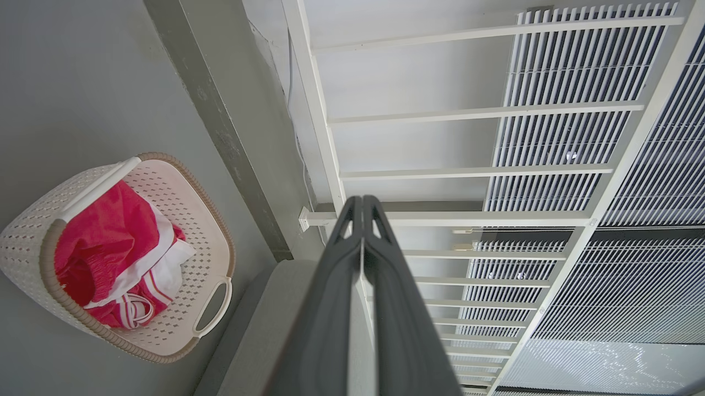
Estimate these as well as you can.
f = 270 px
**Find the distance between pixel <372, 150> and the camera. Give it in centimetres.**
Pixel <372, 150> sits about 108.7 cm away.

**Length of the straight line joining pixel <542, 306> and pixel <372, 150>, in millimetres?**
About 933 mm.

